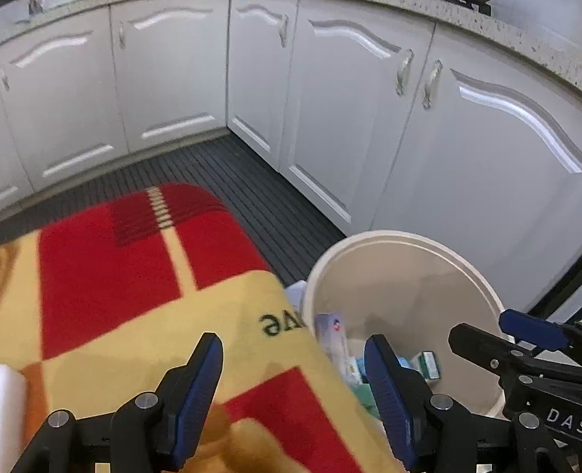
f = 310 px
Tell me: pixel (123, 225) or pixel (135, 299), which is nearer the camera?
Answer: pixel (135, 299)
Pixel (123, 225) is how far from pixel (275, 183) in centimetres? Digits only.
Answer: 93.5
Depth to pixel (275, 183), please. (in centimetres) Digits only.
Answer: 117.3
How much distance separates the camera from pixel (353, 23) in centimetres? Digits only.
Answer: 60.5
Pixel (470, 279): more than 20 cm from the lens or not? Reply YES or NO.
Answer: YES.
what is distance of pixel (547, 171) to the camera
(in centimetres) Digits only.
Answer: 38.5
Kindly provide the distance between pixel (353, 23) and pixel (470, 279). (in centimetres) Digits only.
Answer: 61.2
